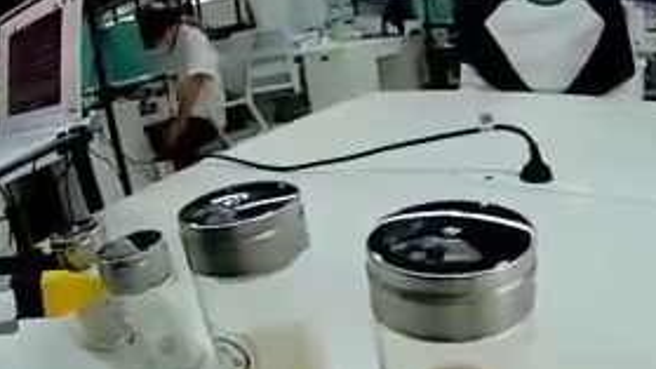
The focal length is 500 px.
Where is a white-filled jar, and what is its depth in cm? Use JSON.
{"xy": [450, 262], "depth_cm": 13.7}
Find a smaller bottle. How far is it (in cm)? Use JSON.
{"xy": [158, 316], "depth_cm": 26.5}
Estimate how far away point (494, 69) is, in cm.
118.1
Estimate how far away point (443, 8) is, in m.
3.607
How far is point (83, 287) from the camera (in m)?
0.282
